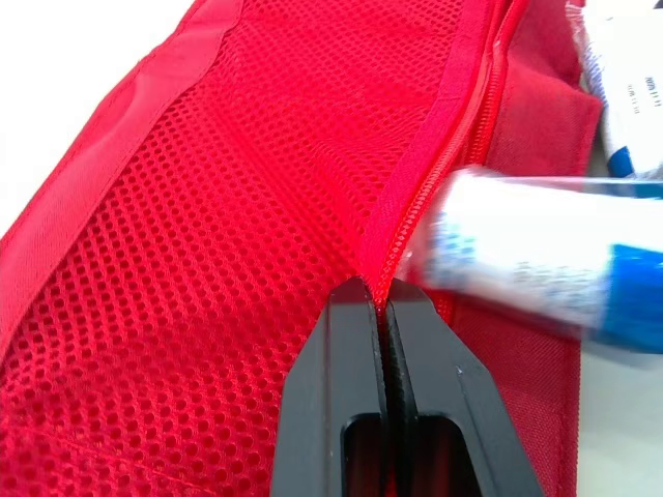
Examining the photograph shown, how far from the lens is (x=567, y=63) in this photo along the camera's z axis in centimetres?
16.1

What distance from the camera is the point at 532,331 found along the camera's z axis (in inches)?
4.17

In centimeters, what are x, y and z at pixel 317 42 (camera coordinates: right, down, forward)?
(-0.6, -8.6, 16.9)

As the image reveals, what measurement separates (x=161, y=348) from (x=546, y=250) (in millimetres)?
100

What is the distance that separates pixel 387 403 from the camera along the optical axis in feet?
0.222

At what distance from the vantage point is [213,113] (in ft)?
0.497

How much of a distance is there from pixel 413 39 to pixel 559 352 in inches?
5.05

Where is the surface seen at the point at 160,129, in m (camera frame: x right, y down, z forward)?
(-0.063, -0.044, 0.148)

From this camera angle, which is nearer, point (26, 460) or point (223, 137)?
point (26, 460)

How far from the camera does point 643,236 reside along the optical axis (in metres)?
0.094

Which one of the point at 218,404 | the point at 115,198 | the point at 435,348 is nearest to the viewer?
the point at 435,348

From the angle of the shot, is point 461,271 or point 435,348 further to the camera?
point 461,271

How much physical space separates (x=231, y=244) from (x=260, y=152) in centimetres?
3.9

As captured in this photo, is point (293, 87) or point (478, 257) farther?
point (293, 87)

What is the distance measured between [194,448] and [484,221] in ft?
0.292

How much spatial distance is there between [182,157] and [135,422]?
0.280 feet

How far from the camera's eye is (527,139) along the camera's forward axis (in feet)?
0.445

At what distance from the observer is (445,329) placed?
0.231 feet

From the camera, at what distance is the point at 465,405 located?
0.058 metres

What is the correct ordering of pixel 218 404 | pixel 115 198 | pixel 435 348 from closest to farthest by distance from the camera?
1. pixel 435 348
2. pixel 218 404
3. pixel 115 198

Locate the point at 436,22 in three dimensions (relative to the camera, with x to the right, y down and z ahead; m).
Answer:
(0.043, -0.093, 0.165)

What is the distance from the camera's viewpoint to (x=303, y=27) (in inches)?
6.89

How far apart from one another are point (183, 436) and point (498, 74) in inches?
5.83
